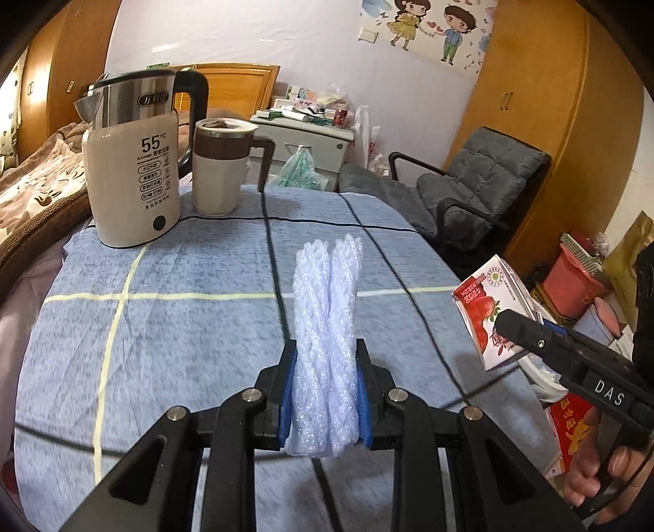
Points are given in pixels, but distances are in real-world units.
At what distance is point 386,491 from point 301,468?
6.7 cm

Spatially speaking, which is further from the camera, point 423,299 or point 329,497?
point 423,299

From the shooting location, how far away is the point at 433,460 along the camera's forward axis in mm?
48

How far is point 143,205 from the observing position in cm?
23.6

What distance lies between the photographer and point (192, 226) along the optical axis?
1.004ft

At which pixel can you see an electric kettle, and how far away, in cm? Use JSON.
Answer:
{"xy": [131, 164], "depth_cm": 19.5}

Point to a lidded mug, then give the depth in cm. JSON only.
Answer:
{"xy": [219, 164], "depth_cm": 28.5}

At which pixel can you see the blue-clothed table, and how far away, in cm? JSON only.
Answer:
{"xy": [164, 307], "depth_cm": 20.5}

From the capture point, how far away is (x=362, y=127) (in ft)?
3.408

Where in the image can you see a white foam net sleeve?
(322, 327)

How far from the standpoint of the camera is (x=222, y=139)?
26.4 centimetres

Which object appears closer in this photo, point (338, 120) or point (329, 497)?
point (329, 497)

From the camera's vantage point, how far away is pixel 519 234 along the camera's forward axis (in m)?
0.658

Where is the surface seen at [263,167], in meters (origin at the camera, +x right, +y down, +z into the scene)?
(-0.092, -0.175, 0.353)

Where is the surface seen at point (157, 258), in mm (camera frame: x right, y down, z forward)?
(-193, -27, 247)

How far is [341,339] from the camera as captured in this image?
10.1 centimetres

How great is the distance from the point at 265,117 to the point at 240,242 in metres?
0.734

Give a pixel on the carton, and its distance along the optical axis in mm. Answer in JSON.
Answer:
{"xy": [491, 303], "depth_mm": 152}

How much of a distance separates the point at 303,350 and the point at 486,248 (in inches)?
35.31

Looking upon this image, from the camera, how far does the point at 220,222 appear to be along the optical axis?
32.9cm

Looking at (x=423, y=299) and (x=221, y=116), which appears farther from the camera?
(x=221, y=116)

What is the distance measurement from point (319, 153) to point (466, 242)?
61.5cm
